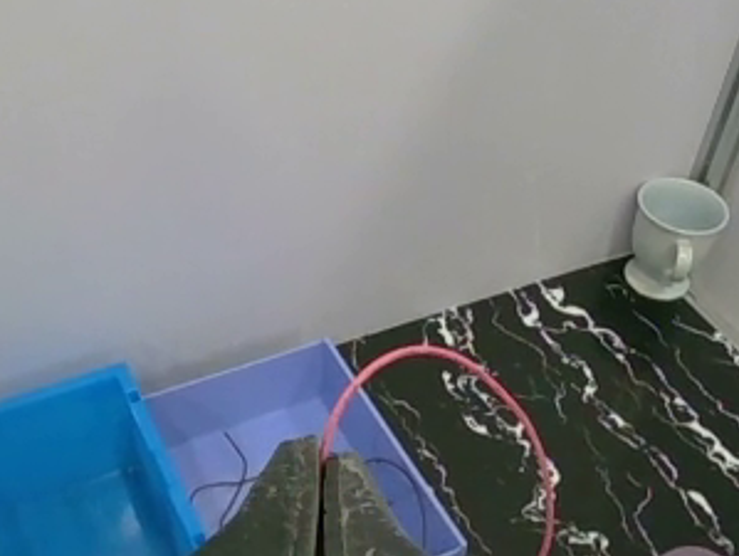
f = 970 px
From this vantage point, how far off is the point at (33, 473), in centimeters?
Around 72.8 cm
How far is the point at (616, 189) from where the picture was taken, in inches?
Around 37.1 in
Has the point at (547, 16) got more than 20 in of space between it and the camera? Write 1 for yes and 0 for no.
1
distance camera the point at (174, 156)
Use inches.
Around 26.8 in
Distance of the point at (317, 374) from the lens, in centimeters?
Around 82.3 cm
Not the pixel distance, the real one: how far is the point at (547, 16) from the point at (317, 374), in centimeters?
Around 34.2 cm
